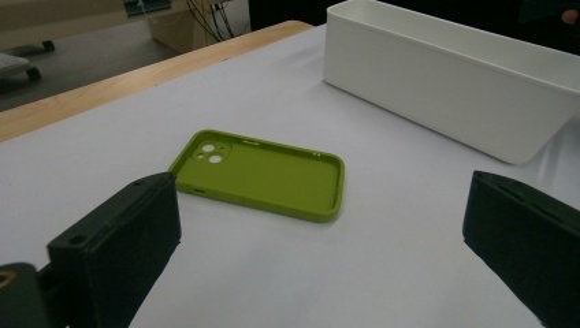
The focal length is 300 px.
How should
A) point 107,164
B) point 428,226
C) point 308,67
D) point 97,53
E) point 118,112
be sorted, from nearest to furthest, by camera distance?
point 428,226 < point 107,164 < point 118,112 < point 308,67 < point 97,53

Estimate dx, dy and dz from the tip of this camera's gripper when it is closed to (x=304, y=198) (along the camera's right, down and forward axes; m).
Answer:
(0.002, 0.023, 0.147)

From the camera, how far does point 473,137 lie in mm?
321

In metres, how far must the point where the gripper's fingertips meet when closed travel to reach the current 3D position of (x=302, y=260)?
0.12

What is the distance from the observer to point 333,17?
13.75 inches

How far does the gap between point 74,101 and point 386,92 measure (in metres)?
0.39

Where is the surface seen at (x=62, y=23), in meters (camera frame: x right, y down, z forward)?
(-0.879, -0.540, 1.132)

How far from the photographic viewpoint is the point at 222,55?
504mm

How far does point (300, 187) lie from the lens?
27.0 cm

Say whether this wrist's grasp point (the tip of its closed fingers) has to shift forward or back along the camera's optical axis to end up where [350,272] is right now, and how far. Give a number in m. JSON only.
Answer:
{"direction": "forward", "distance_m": 0.103}

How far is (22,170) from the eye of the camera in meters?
0.26

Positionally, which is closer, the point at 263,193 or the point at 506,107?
the point at 263,193

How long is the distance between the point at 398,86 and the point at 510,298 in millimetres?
231

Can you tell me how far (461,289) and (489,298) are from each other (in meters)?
0.02

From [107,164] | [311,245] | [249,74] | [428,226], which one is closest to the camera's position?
[311,245]

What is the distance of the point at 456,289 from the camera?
0.697 ft

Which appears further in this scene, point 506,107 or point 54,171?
point 506,107

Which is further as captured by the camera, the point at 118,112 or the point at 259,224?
the point at 118,112

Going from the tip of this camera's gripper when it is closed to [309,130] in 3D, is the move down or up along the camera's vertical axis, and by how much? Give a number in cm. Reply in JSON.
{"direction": "up", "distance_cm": 4.5}

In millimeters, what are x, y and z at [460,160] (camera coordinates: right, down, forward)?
(182, -4, 317)

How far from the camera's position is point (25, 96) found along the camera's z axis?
1.37 meters

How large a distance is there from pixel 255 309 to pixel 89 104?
340mm

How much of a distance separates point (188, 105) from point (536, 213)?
350 mm

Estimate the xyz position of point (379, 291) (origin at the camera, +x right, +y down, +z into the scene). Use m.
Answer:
(0.062, 0.089, 0.207)

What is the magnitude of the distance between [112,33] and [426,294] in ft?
7.67

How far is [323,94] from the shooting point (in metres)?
0.39

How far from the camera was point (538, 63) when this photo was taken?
0.32 m
